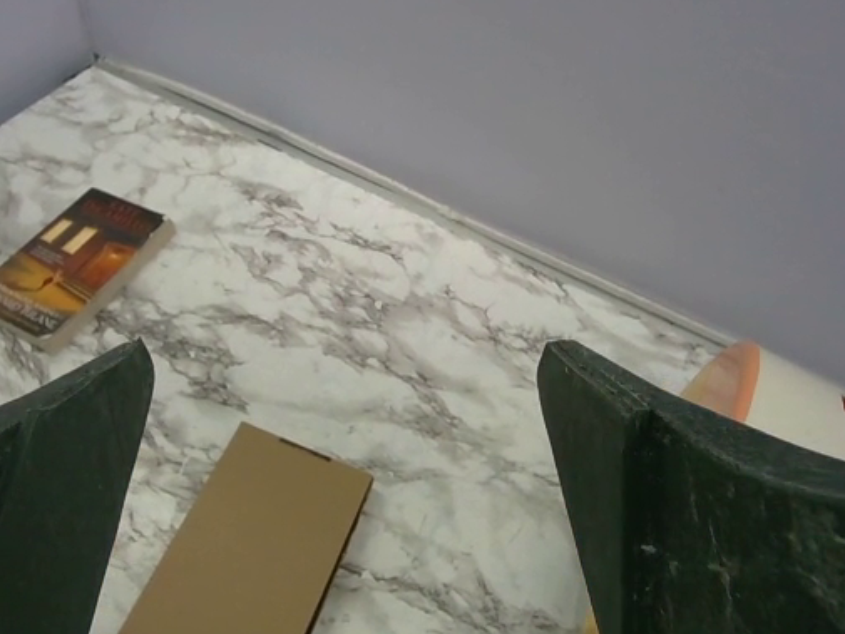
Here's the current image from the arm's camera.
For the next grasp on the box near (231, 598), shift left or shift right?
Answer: Relative to the end effector, the box near (231, 598) falls on the left.
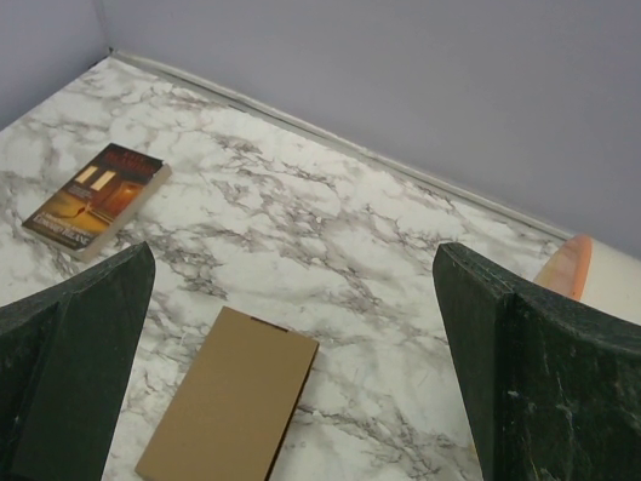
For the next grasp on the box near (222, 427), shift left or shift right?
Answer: Relative to the end effector, the box near (222, 427) falls on the left.
